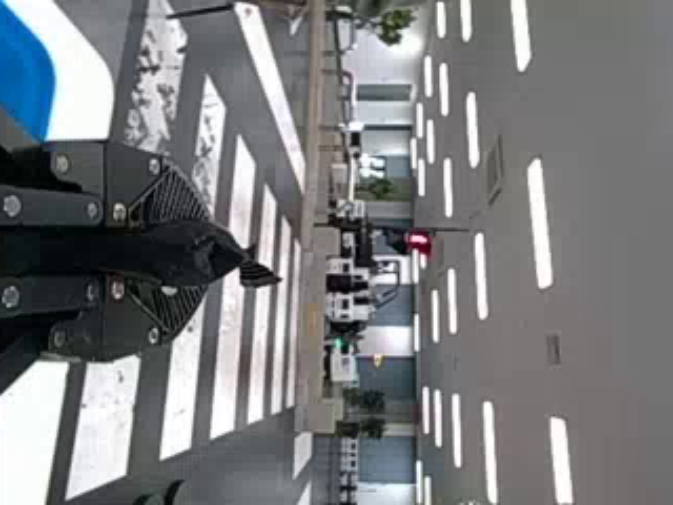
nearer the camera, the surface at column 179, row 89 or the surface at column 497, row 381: The surface at column 179, row 89.
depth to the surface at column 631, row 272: 2.80 meters.
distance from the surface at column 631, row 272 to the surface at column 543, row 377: 1.77 meters.
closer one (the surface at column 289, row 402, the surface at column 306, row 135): The surface at column 289, row 402.
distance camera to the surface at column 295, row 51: 6.09 meters.
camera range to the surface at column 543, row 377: 4.23 meters.
